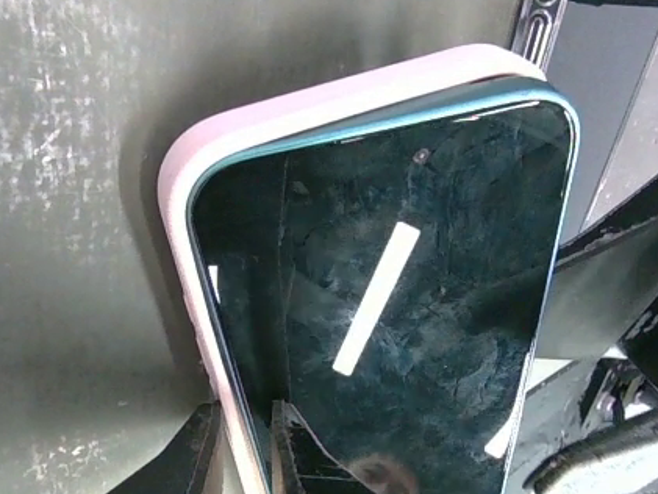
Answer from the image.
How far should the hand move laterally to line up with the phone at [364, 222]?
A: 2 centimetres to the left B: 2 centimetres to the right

B

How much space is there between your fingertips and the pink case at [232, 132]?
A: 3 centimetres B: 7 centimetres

B

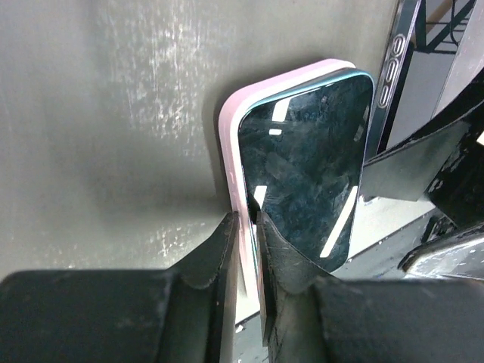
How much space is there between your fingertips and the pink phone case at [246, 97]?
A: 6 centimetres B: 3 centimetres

A

